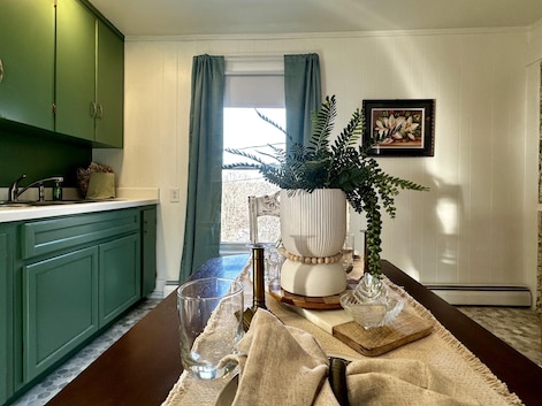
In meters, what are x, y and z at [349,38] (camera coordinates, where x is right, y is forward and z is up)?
(0.69, 2.65, 1.46)

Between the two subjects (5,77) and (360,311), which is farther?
(5,77)

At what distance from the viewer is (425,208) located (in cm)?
272

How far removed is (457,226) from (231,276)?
2.36 meters

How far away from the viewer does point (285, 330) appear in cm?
43

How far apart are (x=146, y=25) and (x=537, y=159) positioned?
3.51m

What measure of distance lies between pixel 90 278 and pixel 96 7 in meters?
2.05

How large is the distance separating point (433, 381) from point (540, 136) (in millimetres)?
3050

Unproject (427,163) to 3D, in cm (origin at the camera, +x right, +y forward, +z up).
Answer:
(139, 269, 35)

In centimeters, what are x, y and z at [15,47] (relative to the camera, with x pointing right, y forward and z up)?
(-143, 172, 88)

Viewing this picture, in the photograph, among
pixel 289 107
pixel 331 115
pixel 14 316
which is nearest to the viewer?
pixel 331 115

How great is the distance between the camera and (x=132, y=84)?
2817 mm

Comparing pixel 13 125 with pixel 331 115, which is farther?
pixel 13 125

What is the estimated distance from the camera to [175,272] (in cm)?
290

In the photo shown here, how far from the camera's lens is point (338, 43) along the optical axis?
8.74 ft

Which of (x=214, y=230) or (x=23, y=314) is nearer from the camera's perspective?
(x=23, y=314)

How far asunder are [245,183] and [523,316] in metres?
2.55

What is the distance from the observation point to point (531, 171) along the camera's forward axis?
8.50 feet

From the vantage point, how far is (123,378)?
0.58 metres

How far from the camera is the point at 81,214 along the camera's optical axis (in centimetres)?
189

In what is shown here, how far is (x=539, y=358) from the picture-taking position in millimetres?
1930

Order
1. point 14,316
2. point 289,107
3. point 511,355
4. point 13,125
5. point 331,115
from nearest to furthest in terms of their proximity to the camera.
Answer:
point 511,355 < point 331,115 < point 14,316 < point 13,125 < point 289,107

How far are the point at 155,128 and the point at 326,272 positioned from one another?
99.1 inches
